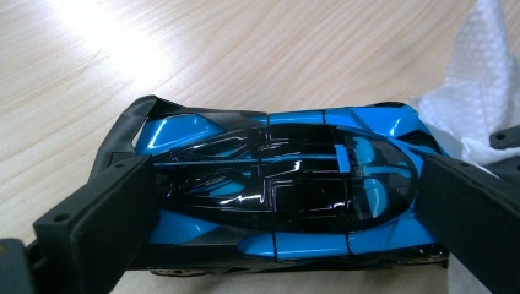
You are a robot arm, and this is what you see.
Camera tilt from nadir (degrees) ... 32
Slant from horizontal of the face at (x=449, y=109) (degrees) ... 26
